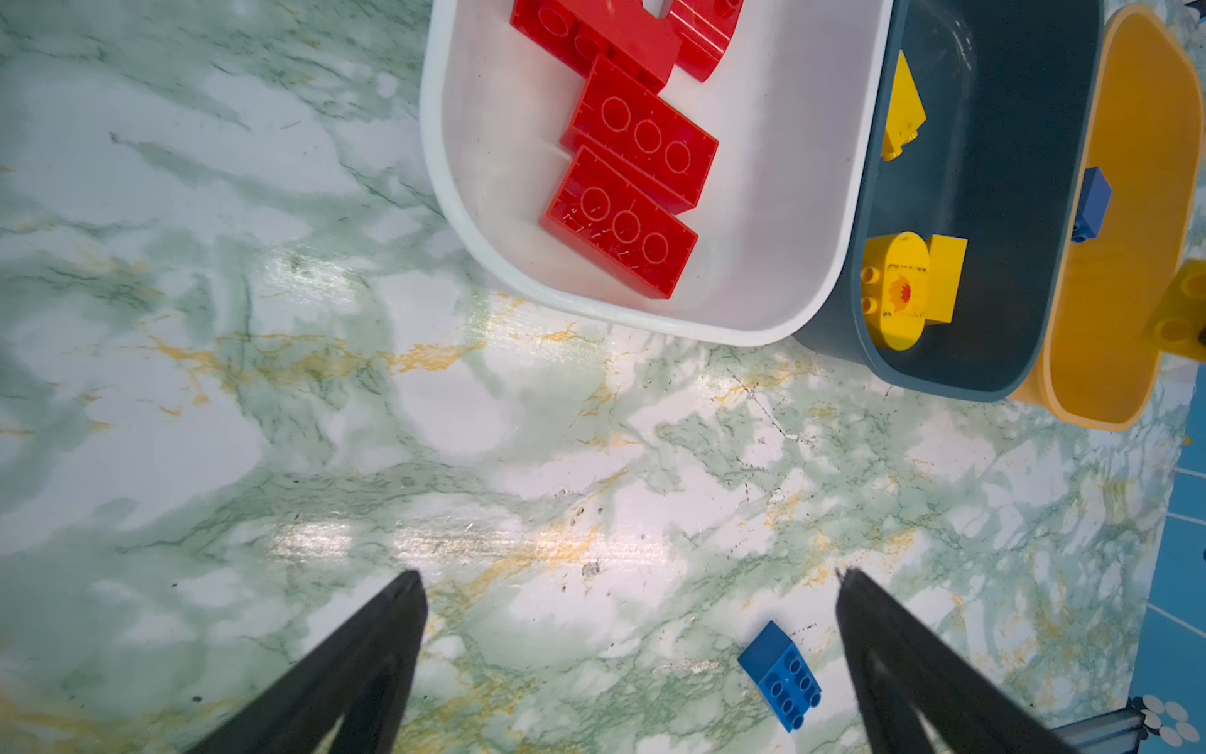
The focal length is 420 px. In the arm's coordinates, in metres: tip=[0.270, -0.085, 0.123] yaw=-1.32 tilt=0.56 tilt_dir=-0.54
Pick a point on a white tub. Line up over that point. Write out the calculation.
White tub: pixel (785, 103)
Spot straight below the gripper: (524, 446)
Error right in the image: about 0.131 m
Error up in the image: about 0.158 m
Image right, in the arm's axes = (cos(yaw), sin(yaw)) = (cos(-1.32), sin(-1.32)) = (0.248, -0.969)
Image up, in the arm's axes = (-sin(yaw), cos(yaw)) = (0.969, 0.248)
Move = error right * image right + error up * image up = 0.131 * (0.248, -0.969) + 0.158 * (0.969, 0.248) = (0.186, -0.088) m
Goal = tip + move = (0.270, -0.085) + (0.186, -0.088) = (0.456, -0.173) m
Distance to move = sqrt(0.186^2 + (-0.088)^2) = 0.206 m
Lined up already (within 0.02 m)? 0.206 >= 0.02, so no
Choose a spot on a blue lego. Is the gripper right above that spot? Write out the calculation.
Blue lego: pixel (772, 661)
Spot straight below the gripper: (524, 446)
Error right in the image: about 0.140 m
Error up in the image: about -0.136 m
Image right, in the arm's axes = (cos(yaw), sin(yaw)) = (cos(-1.32), sin(-1.32)) = (0.248, -0.969)
Image up, in the arm's axes = (-sin(yaw), cos(yaw)) = (0.969, 0.248)
Move = error right * image right + error up * image up = 0.140 * (0.248, -0.969) + (-0.136) * (0.969, 0.248) = (-0.097, -0.169) m
Goal = tip + move = (0.270, -0.085) + (-0.097, -0.169) = (0.173, -0.254) m
Distance to move = sqrt((-0.097)^2 + (-0.169)^2) = 0.195 m
Lined up (within 0.02 m)? 0.195 >= 0.02, so no
